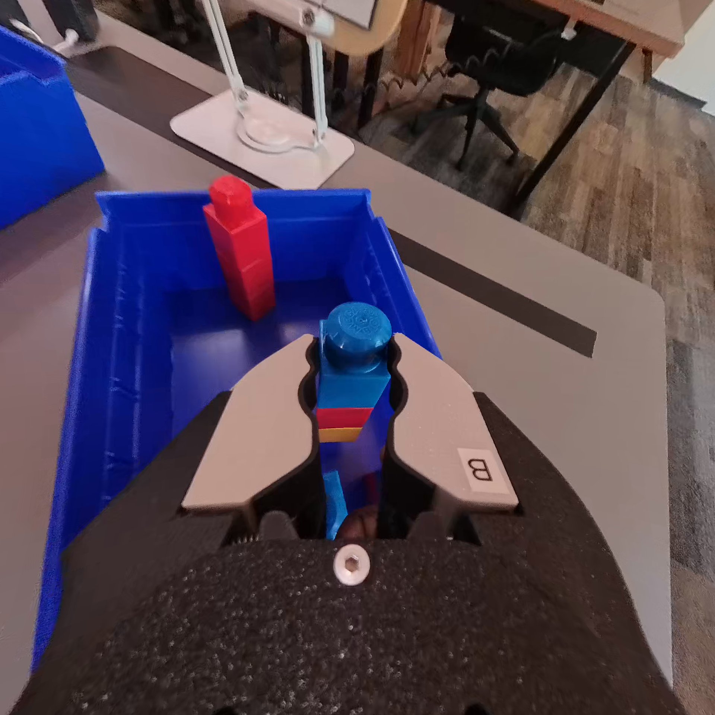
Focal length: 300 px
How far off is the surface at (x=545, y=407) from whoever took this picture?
32.3 cm

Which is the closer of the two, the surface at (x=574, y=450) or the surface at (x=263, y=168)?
the surface at (x=574, y=450)

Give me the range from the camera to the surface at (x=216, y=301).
31.0 cm

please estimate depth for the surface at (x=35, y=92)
27.1 cm

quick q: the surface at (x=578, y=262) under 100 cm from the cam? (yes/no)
yes

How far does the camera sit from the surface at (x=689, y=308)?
154.7 cm

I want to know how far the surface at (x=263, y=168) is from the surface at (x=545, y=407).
46.4 cm

